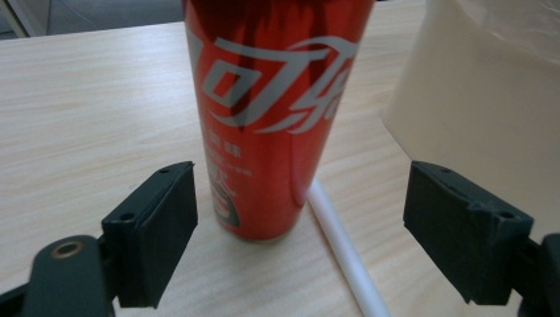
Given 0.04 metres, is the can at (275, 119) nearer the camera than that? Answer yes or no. no
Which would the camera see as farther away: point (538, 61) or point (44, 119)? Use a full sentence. In terms of distance to the camera, between point (538, 61) and point (44, 119) the larger belongs to point (44, 119).
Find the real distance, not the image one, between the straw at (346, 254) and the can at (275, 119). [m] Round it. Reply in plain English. Straight-line distance, the straw at (346, 254) to the can at (275, 119): 0.10 metres.
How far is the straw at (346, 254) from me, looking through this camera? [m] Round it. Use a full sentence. From where the picture was taken, the straw at (346, 254) is about 0.16 metres away.
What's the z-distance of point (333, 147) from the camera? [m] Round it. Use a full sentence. The range from the camera to point (333, 147) is 0.22 metres.
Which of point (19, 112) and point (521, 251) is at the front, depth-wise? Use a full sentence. Of point (19, 112) and point (521, 251), the one in front from the camera's view is point (521, 251).
